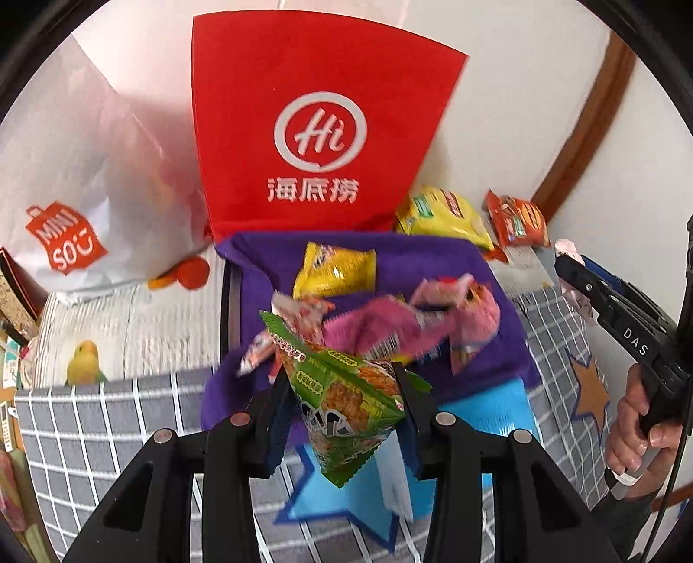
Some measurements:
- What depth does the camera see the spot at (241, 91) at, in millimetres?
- Approximately 151 millimetres.
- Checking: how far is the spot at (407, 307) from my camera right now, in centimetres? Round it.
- About 22 centimetres.
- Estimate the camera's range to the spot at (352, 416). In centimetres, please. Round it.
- Somewhere near 8 centimetres.
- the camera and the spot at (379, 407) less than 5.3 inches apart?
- Yes
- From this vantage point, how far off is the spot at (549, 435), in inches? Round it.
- Approximately 10 inches.
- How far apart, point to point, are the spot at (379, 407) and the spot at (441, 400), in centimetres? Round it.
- Roughly 15 centimetres in a straight line.
